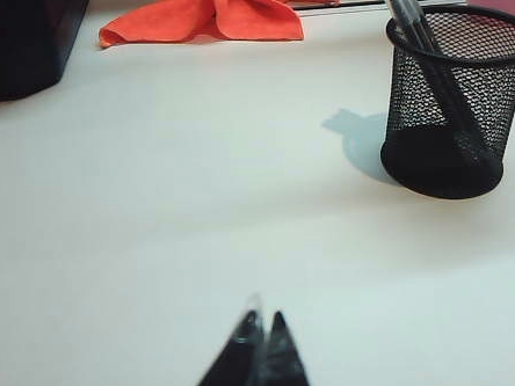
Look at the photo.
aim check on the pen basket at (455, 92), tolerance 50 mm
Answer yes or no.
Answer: No.
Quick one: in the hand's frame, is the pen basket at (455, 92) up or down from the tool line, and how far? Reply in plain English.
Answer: For the arm to point straight at the pen basket at (455, 92), its up/down shift in the gripper's own frame is 52 mm down.
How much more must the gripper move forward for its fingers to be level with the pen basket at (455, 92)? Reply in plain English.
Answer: To be level with the pen basket at (455, 92), the gripper must still advance 207 mm.
